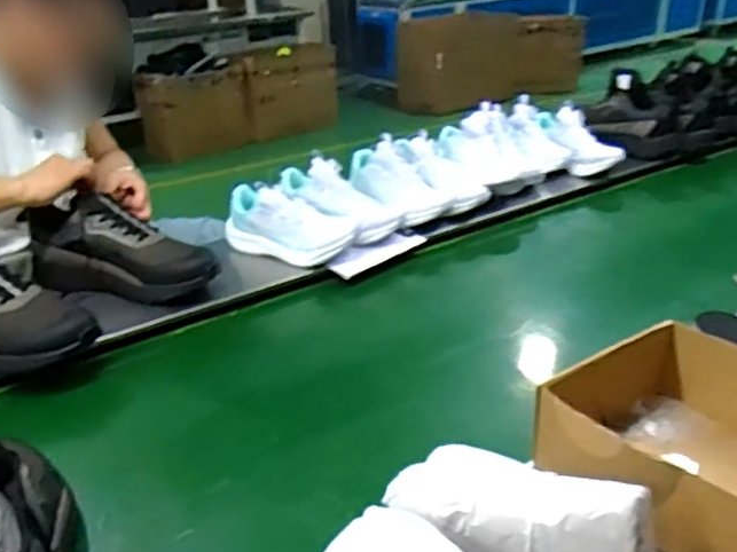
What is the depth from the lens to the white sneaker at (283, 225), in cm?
122.5
